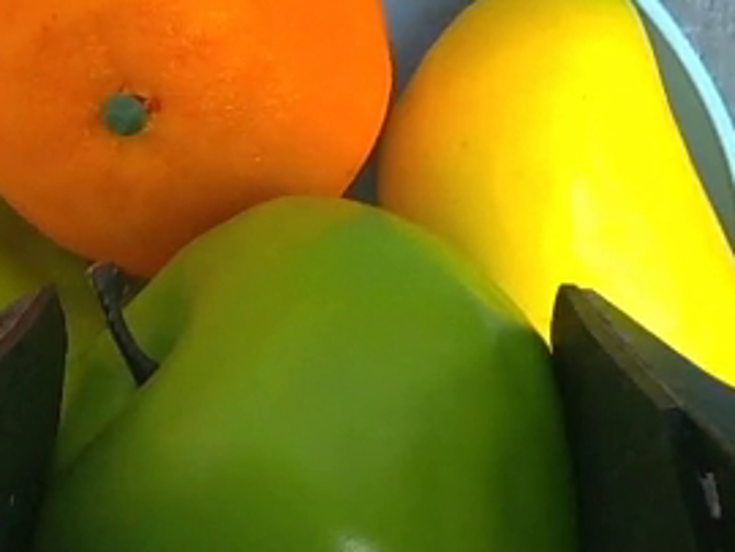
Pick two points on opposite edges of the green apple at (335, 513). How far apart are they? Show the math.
Physical size ≈ 6.1 cm
Opposite edges: (42, 513), (573, 513)
Apparent size = 573 − 42 = 531 px
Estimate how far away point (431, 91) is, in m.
0.191
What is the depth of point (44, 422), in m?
0.131
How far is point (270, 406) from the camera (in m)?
0.113
